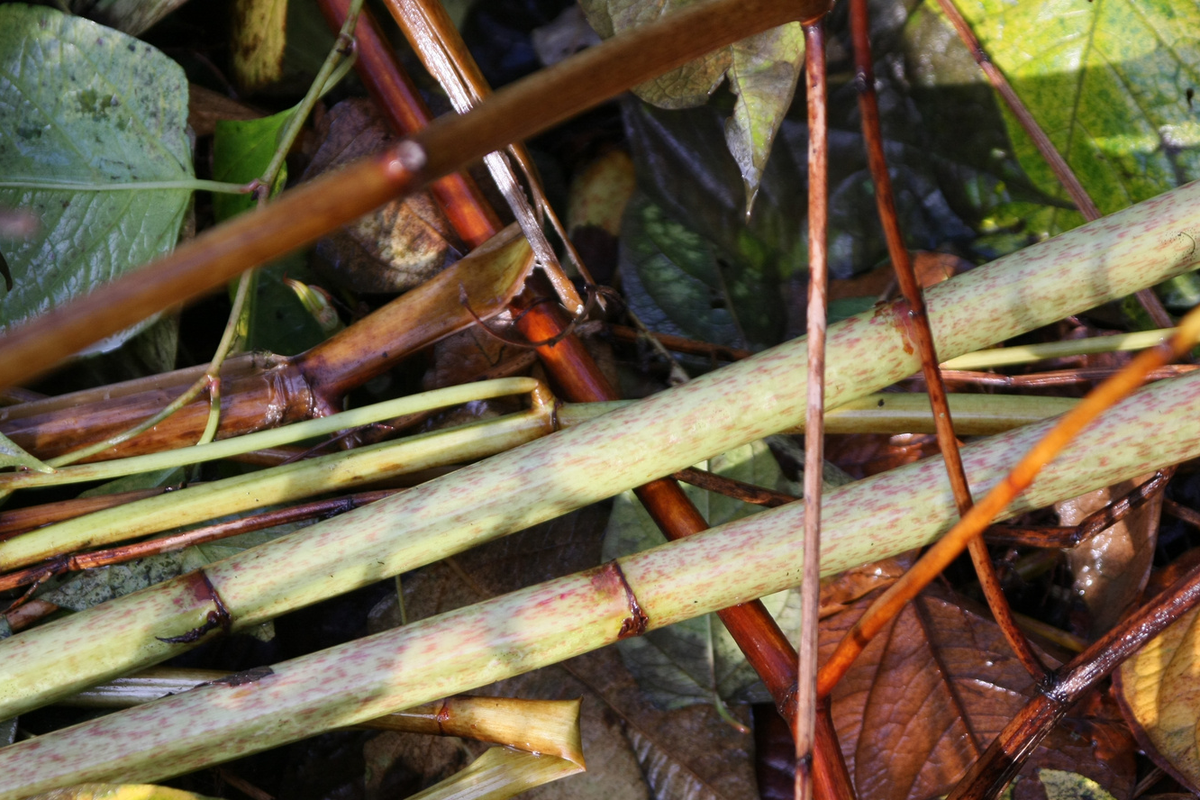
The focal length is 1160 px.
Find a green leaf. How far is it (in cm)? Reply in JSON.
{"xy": [698, 638], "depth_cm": 32.9}
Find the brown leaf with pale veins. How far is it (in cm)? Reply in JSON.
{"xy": [943, 734], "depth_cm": 32.3}
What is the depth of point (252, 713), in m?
0.27
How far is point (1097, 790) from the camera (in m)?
0.32
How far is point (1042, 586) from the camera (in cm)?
36.0
